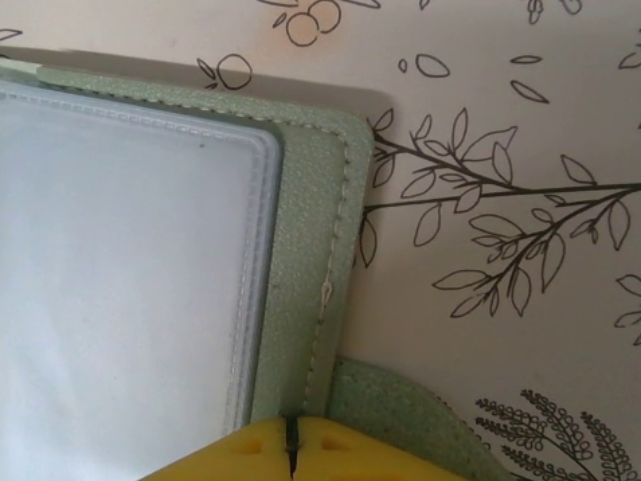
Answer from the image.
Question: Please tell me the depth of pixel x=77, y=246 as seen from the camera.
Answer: 9.3 cm

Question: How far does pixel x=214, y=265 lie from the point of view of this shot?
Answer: 8.8 cm

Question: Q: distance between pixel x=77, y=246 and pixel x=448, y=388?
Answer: 7.0 cm

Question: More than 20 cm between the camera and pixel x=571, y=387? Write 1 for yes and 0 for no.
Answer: 0

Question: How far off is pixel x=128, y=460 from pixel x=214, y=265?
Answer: 4.6 cm

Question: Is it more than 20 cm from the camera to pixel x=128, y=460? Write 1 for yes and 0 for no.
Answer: 0

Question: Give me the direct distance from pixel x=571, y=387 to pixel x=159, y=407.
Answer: 7.1 cm

